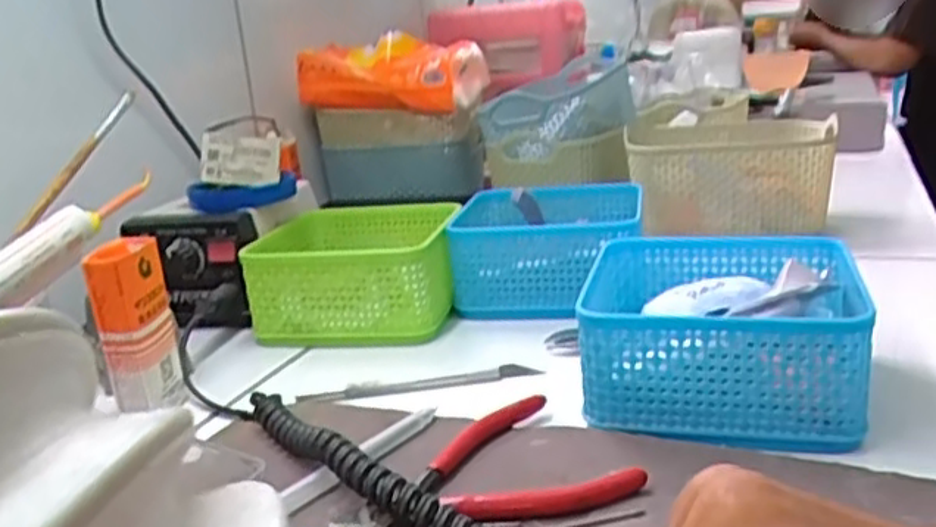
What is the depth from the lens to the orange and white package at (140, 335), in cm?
46.0
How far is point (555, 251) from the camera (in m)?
0.583
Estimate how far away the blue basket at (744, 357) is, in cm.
43.8
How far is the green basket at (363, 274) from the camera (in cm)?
60.3
